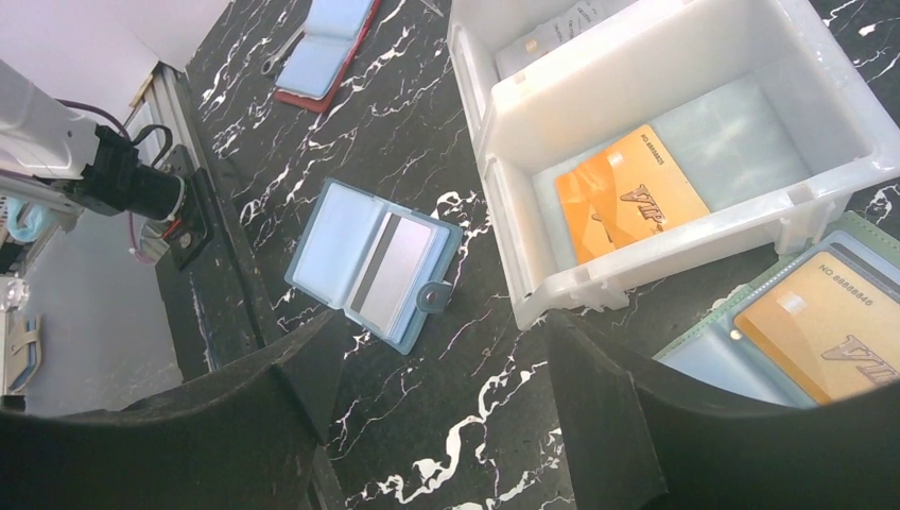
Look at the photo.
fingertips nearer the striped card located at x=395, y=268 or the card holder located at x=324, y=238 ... the striped card
